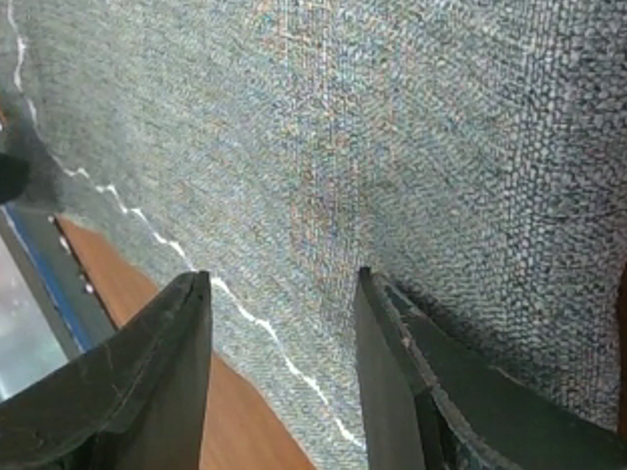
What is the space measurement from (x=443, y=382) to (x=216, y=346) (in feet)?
0.491

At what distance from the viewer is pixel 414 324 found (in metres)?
0.115

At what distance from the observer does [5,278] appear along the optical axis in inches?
20.40

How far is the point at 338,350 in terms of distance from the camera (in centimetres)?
18.0

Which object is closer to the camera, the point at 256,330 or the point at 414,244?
the point at 414,244

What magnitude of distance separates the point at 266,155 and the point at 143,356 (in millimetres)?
82

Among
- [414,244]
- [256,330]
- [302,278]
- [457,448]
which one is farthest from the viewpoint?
[256,330]

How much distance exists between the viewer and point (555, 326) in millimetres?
117

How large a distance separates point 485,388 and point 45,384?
0.167 feet

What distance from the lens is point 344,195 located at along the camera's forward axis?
0.156m

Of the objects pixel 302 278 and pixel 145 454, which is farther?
pixel 302 278

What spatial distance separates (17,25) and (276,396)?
0.158 metres

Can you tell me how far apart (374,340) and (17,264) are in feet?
1.267

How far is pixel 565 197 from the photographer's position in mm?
105

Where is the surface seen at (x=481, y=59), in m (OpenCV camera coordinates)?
(0.023, -0.024, 0.108)

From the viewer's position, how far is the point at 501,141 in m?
0.110

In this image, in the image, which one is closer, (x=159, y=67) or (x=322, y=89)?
(x=322, y=89)

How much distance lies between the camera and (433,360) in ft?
0.330

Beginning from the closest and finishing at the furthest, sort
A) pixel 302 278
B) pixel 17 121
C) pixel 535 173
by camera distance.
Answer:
pixel 535 173, pixel 302 278, pixel 17 121

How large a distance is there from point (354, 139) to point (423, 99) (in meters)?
0.023

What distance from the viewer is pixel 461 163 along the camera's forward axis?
12.1 cm

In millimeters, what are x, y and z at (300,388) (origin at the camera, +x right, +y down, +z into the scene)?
(-3, 39, 202)

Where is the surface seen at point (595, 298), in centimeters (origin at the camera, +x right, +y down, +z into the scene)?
(3.9, 0.9, 11.2)
